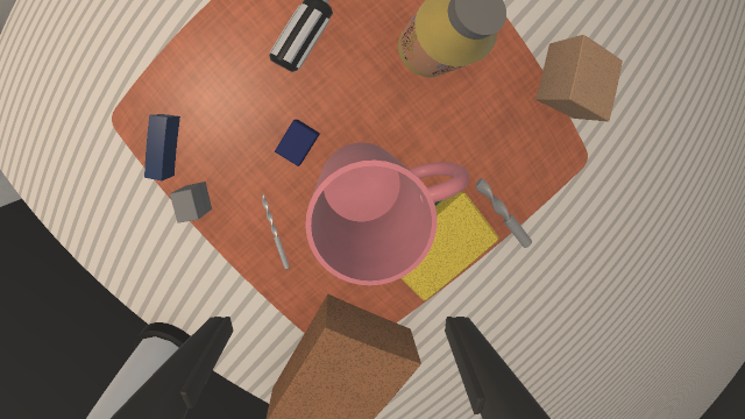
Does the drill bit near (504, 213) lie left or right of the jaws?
right

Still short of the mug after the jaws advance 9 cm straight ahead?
Yes

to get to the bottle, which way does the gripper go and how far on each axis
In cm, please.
right by 5.9 / up by 11.6 / forward by 9.8

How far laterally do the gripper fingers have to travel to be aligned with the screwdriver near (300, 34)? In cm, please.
left by 3.7

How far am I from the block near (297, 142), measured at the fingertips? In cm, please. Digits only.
17.8

